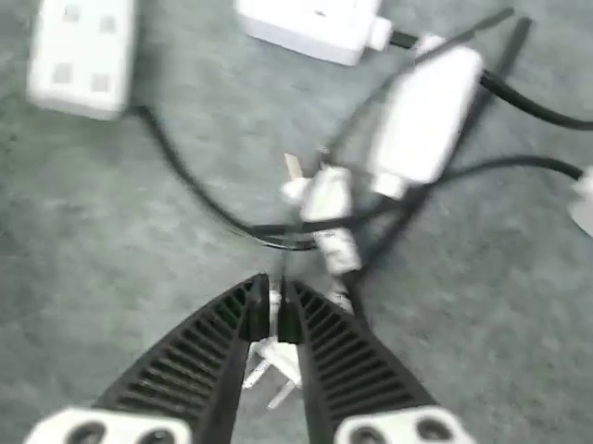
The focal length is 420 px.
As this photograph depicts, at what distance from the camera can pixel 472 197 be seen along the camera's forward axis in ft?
0.556

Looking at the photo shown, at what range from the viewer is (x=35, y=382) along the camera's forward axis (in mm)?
165

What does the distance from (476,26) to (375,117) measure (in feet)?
0.187

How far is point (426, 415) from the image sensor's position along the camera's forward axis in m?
0.075

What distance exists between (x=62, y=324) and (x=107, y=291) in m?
0.022

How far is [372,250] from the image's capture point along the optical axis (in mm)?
167

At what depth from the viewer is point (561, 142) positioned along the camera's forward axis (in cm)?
17.0

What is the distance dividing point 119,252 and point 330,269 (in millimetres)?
85

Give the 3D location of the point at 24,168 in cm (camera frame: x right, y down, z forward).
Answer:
(-11.4, -2.2, 17.0)

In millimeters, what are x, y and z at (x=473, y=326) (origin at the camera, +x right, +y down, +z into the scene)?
(67, 41, 167)

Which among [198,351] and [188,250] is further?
[188,250]

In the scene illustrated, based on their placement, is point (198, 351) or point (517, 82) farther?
point (517, 82)

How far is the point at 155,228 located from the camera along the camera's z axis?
0.168 metres

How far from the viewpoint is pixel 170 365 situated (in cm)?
8.8

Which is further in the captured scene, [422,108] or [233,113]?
[233,113]

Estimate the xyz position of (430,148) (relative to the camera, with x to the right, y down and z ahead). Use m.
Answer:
(0.043, -0.025, 0.143)

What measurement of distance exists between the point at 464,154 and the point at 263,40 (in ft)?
0.312

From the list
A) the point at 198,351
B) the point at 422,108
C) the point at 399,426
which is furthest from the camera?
the point at 422,108

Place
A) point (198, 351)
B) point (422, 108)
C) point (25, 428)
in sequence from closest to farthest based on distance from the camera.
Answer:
1. point (198, 351)
2. point (422, 108)
3. point (25, 428)

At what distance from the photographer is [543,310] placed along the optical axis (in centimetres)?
16.7

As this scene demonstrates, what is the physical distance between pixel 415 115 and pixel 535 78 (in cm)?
6.8

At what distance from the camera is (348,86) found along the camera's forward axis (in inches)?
6.76

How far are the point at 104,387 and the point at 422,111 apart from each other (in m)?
0.159
